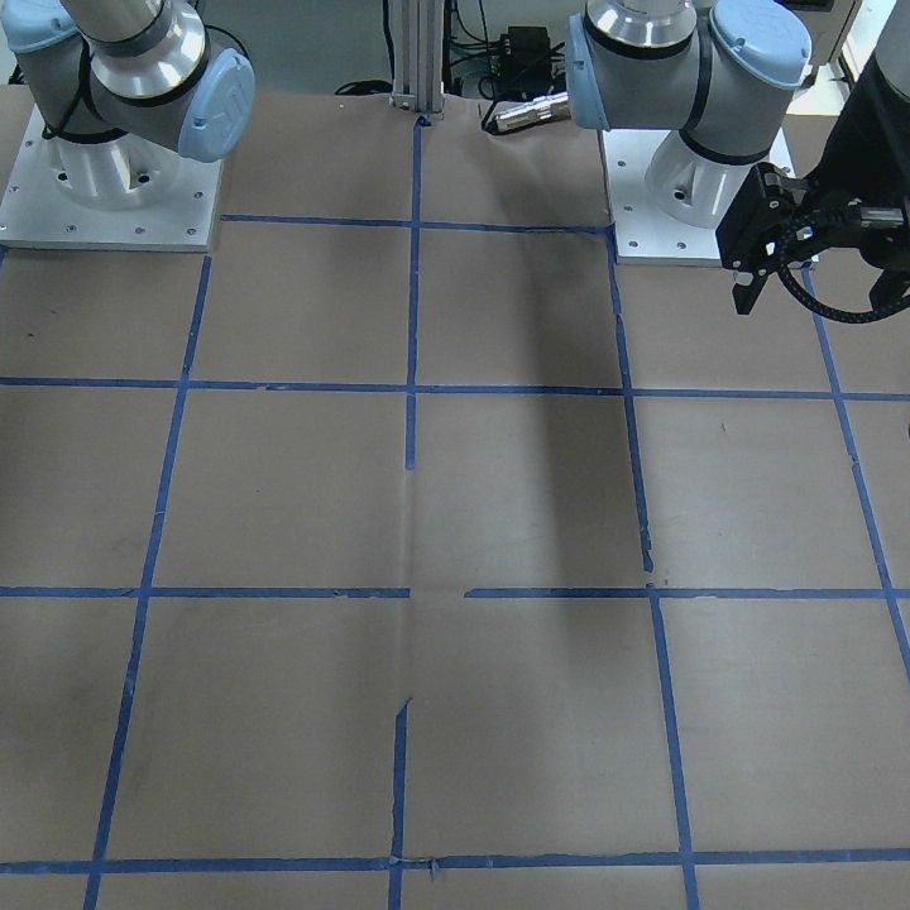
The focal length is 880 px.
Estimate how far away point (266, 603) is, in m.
0.840
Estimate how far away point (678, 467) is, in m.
0.940
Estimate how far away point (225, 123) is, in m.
0.917
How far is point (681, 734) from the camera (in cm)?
79.8
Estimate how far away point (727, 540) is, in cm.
89.9
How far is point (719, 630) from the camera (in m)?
0.847
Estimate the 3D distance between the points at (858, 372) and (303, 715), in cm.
71.2
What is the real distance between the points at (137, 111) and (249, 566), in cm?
46.6
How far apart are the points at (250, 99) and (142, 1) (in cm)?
18.2
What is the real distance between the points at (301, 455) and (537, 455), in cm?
24.9
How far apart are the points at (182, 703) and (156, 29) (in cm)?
61.0
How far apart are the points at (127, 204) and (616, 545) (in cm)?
70.8
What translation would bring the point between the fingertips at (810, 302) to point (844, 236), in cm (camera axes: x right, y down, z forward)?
-1.0, -2.3, -7.8
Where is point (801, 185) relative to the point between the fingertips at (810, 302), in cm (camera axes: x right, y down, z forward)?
-3.9, -4.8, -9.1
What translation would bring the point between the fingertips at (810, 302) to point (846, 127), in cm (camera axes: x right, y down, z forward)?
-2.8, -6.8, -12.1
